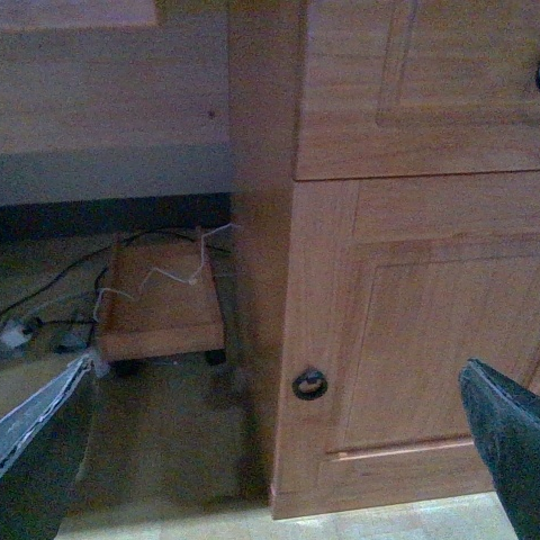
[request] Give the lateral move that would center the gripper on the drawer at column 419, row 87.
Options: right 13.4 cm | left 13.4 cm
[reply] right 13.4 cm
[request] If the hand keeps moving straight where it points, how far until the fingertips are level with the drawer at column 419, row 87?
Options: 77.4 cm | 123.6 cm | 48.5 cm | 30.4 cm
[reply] 30.4 cm
